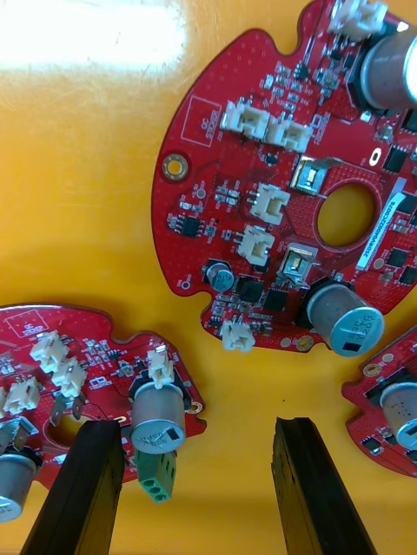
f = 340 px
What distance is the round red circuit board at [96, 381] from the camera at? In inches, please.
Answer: 4.2 in
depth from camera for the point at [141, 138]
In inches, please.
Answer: 3.5 in
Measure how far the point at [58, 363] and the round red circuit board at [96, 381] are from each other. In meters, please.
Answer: 0.017 m
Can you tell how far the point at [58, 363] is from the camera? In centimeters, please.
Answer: 9.4 cm
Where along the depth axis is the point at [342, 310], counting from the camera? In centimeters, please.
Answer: 8.9 cm
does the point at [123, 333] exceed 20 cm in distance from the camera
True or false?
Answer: false
